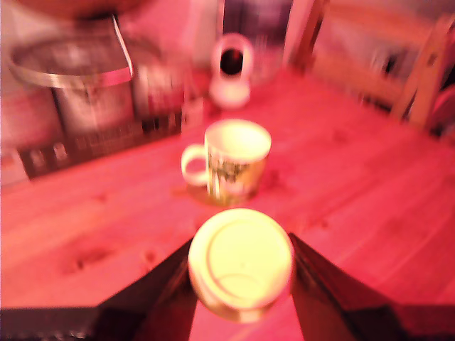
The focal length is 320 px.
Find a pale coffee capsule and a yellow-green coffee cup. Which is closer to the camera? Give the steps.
Pale coffee capsule: at (239, 261), depth ≈ 10.5 cm
Yellow-green coffee cup: at (231, 160), depth ≈ 33.1 cm
Depths: 10.5 < 33.1
Answer: pale coffee capsule
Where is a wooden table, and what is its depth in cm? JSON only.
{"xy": [369, 185], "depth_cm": 44.5}
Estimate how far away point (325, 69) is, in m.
0.71
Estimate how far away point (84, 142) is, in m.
0.41
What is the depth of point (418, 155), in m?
0.51
